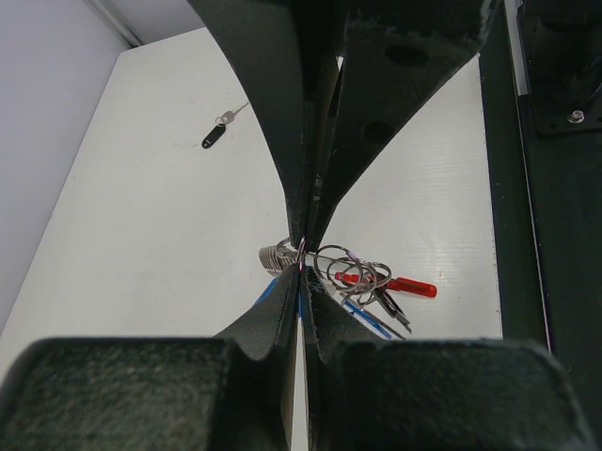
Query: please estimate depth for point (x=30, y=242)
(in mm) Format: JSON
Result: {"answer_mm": 620}
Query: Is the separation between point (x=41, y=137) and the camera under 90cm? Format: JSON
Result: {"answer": true}
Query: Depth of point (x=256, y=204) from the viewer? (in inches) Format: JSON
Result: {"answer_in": 19.3}
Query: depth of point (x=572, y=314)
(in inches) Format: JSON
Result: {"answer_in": 12.3}
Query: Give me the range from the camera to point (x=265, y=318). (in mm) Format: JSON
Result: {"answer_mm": 91}
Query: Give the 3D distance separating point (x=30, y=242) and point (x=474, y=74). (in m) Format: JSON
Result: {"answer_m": 0.727}
